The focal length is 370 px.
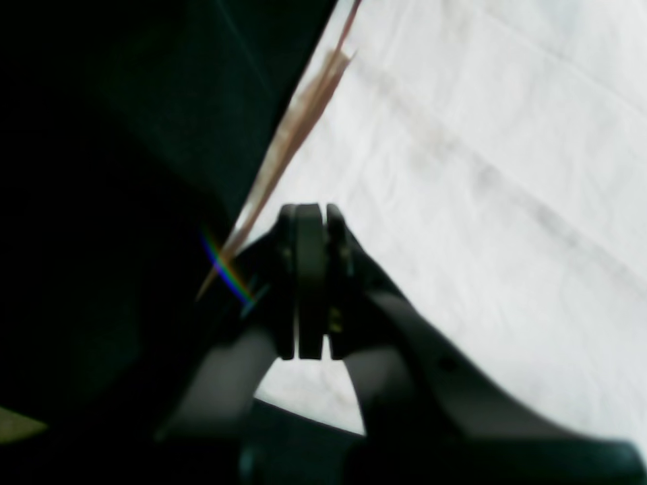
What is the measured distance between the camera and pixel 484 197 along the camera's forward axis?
0.640 feet

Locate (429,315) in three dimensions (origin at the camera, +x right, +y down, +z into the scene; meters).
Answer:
(0.052, 0.036, 0.184)

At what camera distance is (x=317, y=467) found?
166 mm

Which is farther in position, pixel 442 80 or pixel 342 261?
pixel 442 80

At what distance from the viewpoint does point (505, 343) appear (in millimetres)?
194

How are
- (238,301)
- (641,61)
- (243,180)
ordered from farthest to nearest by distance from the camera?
(641,61), (243,180), (238,301)

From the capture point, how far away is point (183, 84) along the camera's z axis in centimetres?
15.8

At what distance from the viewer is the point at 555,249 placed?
0.205m

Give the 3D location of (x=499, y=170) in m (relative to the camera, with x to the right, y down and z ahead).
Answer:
(0.093, -0.038, 0.198)

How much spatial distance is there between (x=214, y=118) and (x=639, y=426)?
286 millimetres

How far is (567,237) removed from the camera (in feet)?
0.678

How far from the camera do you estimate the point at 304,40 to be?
0.571 feet

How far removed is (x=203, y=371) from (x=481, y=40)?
217 millimetres

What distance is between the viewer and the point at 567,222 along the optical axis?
0.207m

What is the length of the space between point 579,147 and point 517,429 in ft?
0.698

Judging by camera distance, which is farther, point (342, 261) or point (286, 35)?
point (286, 35)

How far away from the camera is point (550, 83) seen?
210 mm

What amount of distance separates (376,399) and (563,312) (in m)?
0.171

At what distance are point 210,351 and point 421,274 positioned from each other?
13.6cm

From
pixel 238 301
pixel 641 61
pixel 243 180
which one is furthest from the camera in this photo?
pixel 641 61

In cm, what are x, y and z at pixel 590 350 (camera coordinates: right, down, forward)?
(14.8, 6.0, 20.8)

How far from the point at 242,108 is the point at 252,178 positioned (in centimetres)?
3.2
